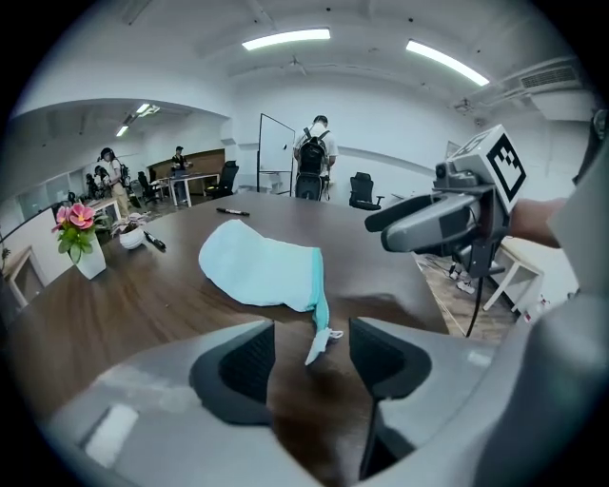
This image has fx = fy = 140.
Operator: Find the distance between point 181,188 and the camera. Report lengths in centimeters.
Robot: 279.4 centimeters
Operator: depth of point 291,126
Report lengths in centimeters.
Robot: 238.0 centimeters
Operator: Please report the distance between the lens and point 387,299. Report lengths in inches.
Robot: 7.4 inches
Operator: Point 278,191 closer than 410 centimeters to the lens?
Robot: yes
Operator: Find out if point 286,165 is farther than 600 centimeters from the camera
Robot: no
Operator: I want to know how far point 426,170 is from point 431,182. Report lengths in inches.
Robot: 9.7 inches
